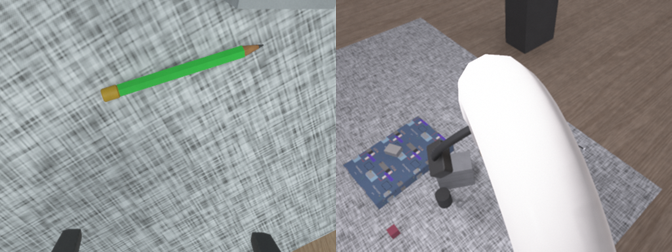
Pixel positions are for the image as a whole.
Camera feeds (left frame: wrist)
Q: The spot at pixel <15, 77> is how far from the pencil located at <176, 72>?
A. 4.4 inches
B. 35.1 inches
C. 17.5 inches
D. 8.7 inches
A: A
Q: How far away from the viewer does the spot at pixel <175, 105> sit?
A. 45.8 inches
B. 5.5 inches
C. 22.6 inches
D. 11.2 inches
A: D
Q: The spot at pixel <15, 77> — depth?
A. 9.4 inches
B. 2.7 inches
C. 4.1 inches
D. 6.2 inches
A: A
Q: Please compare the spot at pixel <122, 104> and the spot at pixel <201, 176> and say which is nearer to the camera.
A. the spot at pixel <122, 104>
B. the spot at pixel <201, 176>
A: A
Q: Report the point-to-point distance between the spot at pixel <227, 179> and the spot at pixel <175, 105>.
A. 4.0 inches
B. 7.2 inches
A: A
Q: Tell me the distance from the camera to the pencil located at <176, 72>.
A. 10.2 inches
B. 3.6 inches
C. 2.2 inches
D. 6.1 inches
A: A
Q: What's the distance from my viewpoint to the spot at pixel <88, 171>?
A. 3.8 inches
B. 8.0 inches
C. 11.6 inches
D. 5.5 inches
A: C
